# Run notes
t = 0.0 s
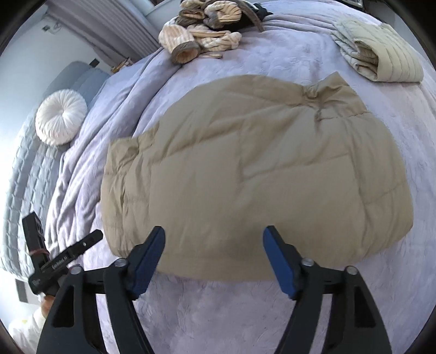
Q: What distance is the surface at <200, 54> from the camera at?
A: Approximately 52 centimeters
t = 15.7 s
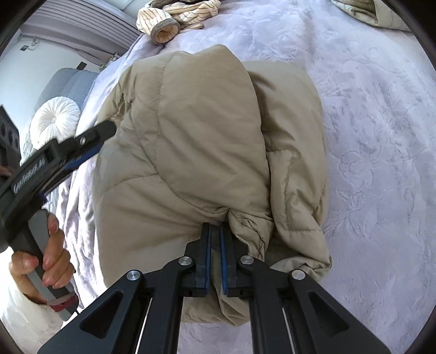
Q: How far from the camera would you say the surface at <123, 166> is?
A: Approximately 12 centimeters
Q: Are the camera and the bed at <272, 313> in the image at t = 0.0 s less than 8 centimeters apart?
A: No
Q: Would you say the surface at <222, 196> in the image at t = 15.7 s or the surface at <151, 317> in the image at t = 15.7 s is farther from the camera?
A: The surface at <222, 196> in the image at t = 15.7 s
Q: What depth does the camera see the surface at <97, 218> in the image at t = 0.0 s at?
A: Approximately 45 centimeters
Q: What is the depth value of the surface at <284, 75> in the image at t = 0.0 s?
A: Approximately 29 centimeters
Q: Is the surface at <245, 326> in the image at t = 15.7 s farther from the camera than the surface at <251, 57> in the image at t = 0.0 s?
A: No
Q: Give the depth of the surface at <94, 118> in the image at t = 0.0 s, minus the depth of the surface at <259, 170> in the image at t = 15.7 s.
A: 58 centimeters
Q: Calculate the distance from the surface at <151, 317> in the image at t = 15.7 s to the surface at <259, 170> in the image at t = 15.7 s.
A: Approximately 10 centimeters
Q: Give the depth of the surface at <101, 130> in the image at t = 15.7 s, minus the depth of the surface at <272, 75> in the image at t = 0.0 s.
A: -18 centimeters
